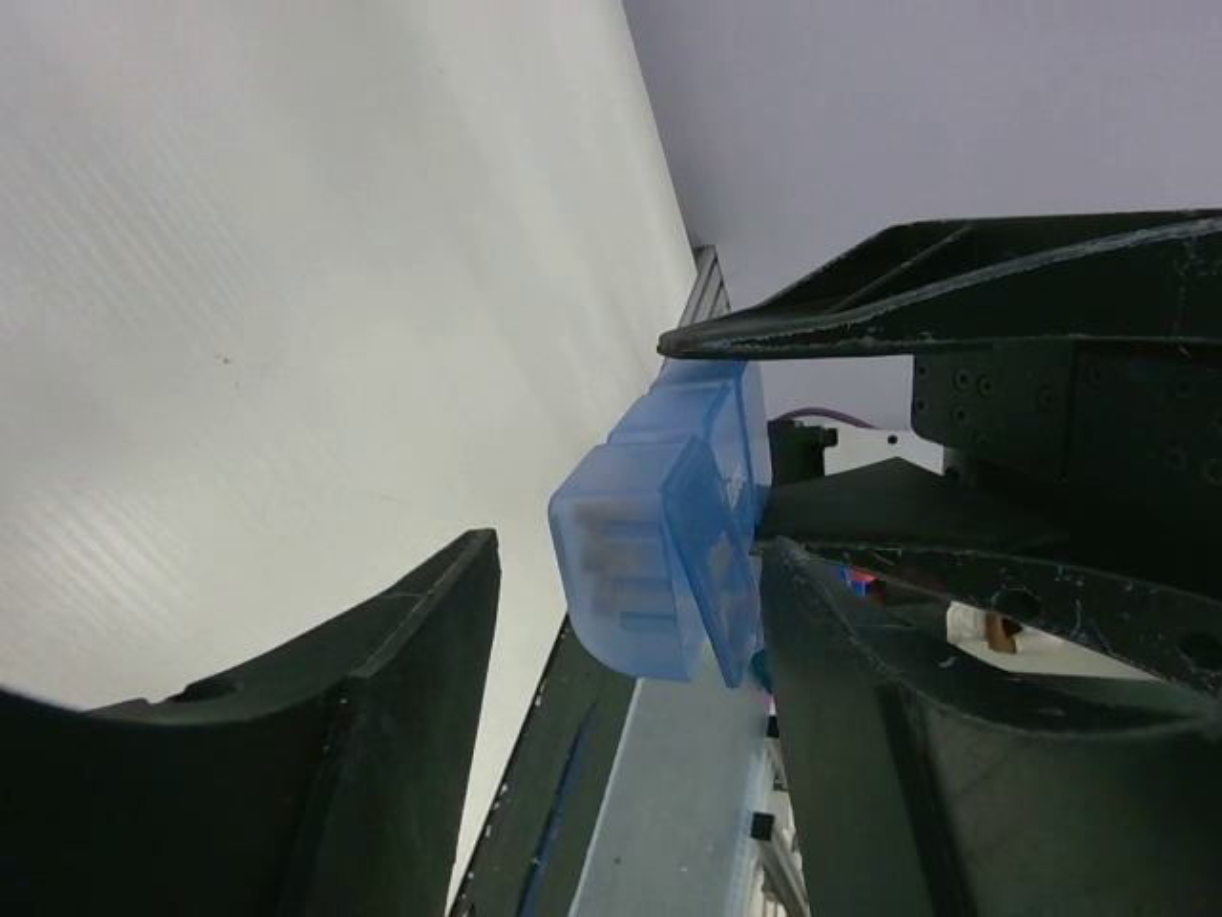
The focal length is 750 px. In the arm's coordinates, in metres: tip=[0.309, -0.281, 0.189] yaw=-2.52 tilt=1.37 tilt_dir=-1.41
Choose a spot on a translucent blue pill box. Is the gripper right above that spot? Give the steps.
Translucent blue pill box: at (652, 545)
Going straight down, the gripper lands at: (625, 555)
Gap right in the image ≈ -0.025 m (measured in the arm's xy plane; from this camera angle, the point appears right of the landing spot)
Gap up in the image ≈ -0.001 m
Image right, in the arm's axes = (cos(yaw), sin(yaw)) = (cos(-2.52), sin(-2.52)) = (-0.813, -0.582)
Image up, in the arm's axes = (-sin(yaw), cos(yaw)) = (0.582, -0.813)
Move = gap right · image right + gap up · image up = -0.025 · (-0.813, -0.582) + (-0.001) · (0.582, -0.813) = (0.020, 0.015) m
Goal = tip + move = (0.309, -0.281) + (0.020, 0.015) = (0.329, -0.266) m
Length of the move = √(0.020² + 0.015²) = 0.025 m
Lined up (within 0.02 m)? 0.025 ≥ 0.02, so no
